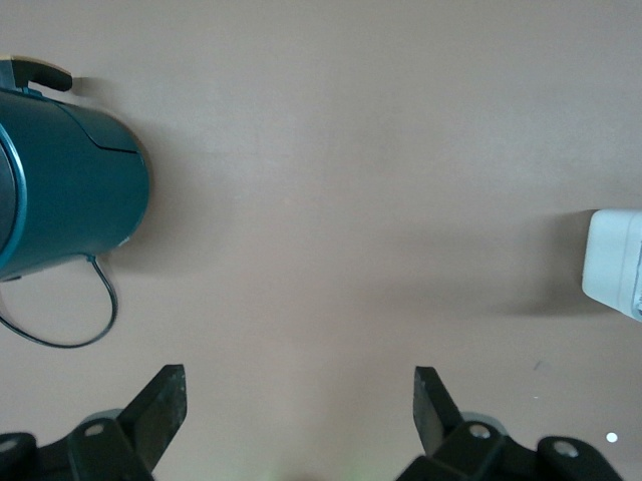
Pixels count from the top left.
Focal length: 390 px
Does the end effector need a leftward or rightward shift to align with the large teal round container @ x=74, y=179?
Left

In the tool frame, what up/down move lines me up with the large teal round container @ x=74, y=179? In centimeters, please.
Up 11.2 centimeters

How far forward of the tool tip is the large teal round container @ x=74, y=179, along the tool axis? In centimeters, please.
Approx. 28.8 centimeters

